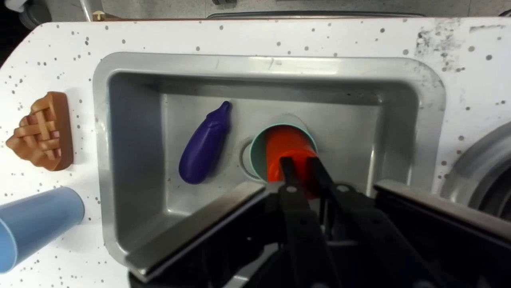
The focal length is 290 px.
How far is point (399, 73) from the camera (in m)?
0.172
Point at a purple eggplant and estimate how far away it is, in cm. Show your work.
Location: (203, 149)
Edge pixels: (188, 182), (225, 101)
Size in pixels = sqrt((225 - 188)^2 + (182 - 101)^2) = 89 px
Physical size: about 8.7 cm
Distance from the camera = focal length * physical size / size in pixels = 290 * 8.7 / 89 = 28.3 cm
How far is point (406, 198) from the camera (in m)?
0.115
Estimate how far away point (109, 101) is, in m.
0.246
